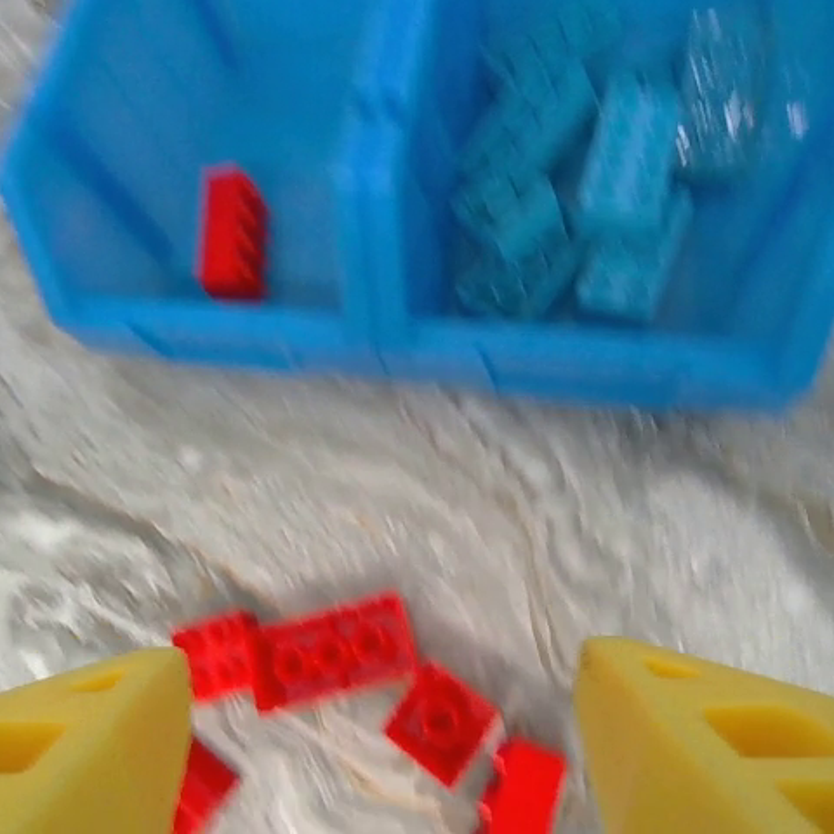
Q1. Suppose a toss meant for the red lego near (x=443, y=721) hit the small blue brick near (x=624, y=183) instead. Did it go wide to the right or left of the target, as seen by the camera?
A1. right

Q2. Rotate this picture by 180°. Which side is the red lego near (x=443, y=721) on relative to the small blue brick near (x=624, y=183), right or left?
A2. right

